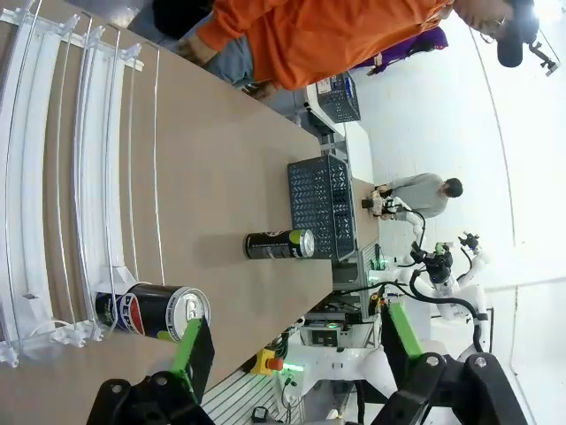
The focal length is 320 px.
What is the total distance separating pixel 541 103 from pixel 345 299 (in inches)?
143.16

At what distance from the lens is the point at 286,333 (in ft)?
3.524

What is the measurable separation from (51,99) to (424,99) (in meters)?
4.358

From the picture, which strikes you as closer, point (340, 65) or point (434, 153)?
point (340, 65)

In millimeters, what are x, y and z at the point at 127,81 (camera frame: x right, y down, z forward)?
(-237, -217, 393)

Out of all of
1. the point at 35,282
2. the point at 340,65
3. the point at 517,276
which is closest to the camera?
the point at 35,282

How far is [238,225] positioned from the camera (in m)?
0.657

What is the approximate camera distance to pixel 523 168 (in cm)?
327.2

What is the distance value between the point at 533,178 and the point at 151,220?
4.371 m

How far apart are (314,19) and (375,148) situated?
371.7 cm

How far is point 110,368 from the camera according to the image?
33.6 centimetres

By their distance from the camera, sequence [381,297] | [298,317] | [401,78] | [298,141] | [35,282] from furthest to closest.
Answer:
[401,78] > [381,297] > [298,141] > [298,317] > [35,282]

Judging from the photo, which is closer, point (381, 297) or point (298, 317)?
point (298, 317)

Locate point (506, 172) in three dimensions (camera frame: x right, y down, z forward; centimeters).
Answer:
(275.6, -72.7, 338.0)

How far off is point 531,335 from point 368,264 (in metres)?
2.915

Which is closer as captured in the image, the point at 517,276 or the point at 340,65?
the point at 340,65

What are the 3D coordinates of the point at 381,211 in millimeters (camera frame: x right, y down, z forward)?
(895, -177, 3014)

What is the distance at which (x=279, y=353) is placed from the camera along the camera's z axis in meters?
0.996

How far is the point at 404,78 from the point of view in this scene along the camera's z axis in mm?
3855

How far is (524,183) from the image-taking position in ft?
10.748

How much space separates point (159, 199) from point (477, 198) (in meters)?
4.072

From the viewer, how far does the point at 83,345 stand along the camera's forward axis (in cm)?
30.6

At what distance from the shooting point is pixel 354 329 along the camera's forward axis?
272.2 centimetres
